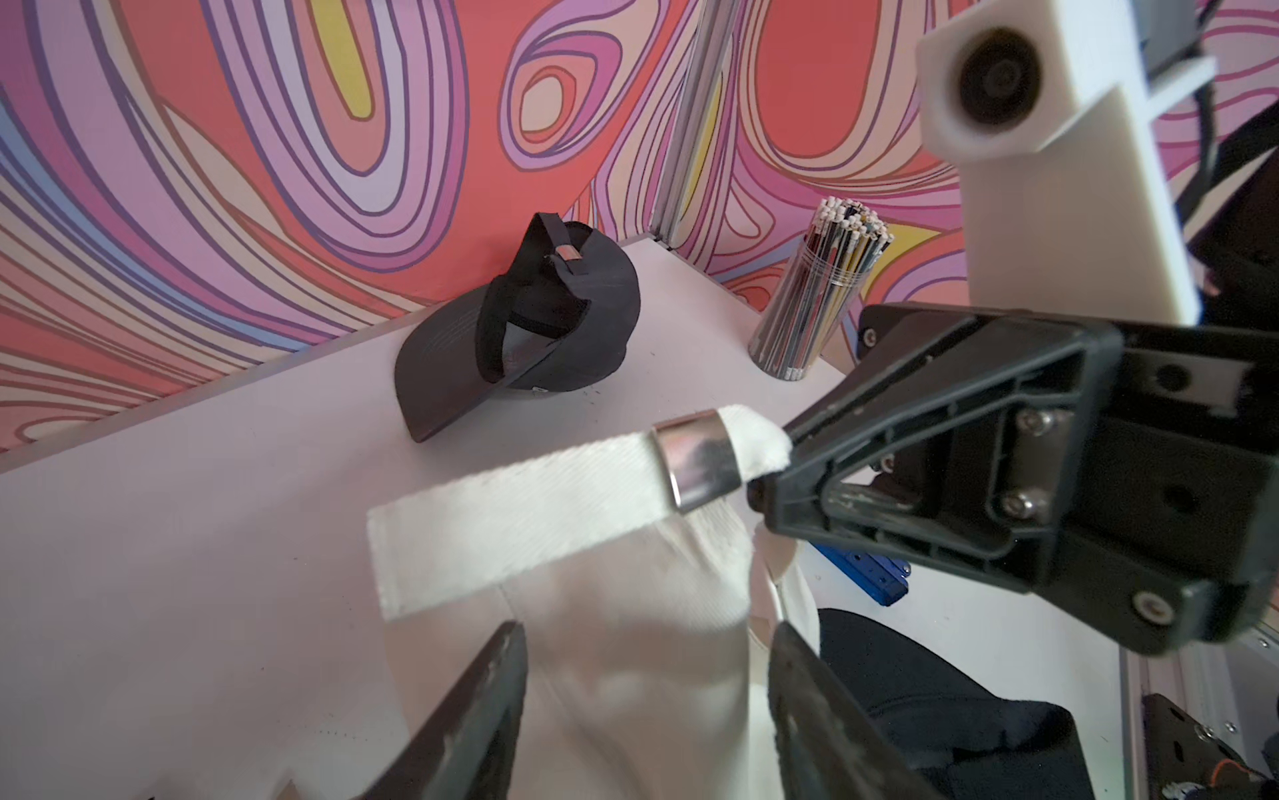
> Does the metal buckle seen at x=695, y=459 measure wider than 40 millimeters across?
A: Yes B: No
B
